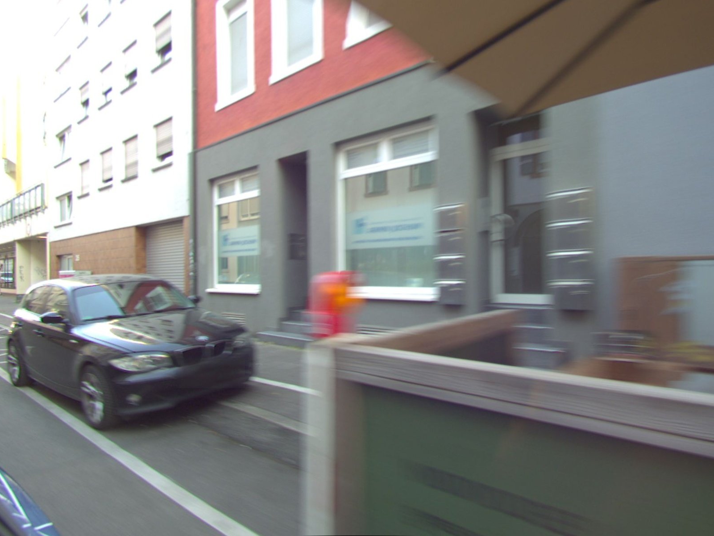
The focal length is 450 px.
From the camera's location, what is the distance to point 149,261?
1322 centimetres

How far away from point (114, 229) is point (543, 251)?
42.8 feet

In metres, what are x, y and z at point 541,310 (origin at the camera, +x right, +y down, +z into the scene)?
(2.29, 0.52, 5.51)

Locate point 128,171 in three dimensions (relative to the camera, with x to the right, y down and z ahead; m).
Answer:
(-6.92, -2.85, 13.52)

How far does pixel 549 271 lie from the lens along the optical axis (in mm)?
5726

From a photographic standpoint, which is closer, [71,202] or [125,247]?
[125,247]

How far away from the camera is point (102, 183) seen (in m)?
15.0

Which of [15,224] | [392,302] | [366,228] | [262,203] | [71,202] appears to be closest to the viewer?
[392,302]

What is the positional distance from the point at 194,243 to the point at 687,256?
9.30 meters

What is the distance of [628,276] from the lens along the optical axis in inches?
172

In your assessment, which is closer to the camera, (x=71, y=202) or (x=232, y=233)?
(x=232, y=233)

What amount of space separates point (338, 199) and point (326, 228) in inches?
20.4

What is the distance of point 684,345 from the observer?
13.1 ft

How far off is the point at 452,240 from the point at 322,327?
284cm

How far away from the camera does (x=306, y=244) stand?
8934 mm

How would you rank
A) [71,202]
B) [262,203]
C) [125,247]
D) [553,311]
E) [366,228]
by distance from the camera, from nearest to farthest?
1. [553,311]
2. [366,228]
3. [262,203]
4. [125,247]
5. [71,202]

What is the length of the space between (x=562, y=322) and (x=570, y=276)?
0.54m

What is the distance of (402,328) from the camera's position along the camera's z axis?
645cm

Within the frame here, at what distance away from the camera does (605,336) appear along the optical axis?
15.4ft

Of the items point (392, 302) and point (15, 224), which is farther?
point (15, 224)

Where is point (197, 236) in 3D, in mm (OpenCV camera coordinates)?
(-3705, -724, 10385)

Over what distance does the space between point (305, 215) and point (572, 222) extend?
17.3 feet

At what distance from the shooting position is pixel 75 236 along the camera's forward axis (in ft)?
54.5
